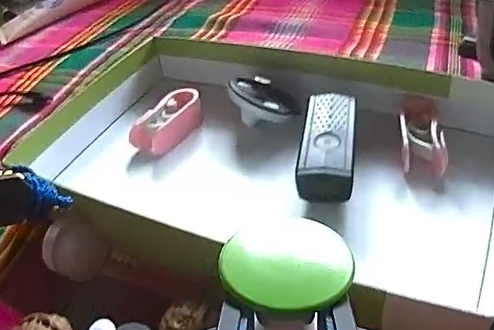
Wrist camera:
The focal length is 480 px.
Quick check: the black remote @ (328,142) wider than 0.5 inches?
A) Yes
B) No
A)
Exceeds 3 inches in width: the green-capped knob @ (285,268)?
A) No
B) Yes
A)
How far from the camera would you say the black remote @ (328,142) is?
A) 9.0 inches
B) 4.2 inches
A)
